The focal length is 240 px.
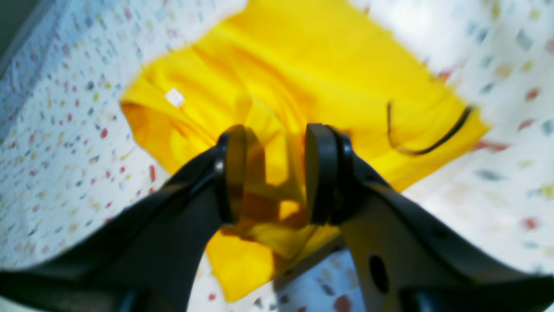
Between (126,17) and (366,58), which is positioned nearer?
(366,58)

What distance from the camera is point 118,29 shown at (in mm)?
319

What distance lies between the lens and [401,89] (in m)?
0.151

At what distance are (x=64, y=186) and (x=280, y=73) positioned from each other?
345mm

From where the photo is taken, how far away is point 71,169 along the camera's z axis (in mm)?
314

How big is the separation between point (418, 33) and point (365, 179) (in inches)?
6.68

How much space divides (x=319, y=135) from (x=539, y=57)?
7.17 inches

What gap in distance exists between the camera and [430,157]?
15.0 centimetres

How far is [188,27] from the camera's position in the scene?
0.274m

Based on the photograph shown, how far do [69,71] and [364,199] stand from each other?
0.457 m

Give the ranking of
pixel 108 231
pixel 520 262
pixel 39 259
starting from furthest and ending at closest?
pixel 39 259 > pixel 520 262 > pixel 108 231

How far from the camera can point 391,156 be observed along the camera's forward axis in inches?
5.86

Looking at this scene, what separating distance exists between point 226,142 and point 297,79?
0.084m

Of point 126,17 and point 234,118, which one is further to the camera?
point 126,17

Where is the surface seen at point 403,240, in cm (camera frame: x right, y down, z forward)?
(3.2, 2.1, 6.2)

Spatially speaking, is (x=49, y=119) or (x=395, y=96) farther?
(x=49, y=119)

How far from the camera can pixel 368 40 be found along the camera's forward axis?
0.157 meters

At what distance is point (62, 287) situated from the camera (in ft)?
0.133

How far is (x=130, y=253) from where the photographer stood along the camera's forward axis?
0.054m

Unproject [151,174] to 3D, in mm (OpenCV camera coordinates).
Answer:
(-147, 18, 266)

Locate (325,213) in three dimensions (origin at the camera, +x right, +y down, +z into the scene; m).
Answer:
(0.018, 0.022, 0.095)

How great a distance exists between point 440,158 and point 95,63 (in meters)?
0.425

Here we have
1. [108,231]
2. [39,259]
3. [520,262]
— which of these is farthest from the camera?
[39,259]
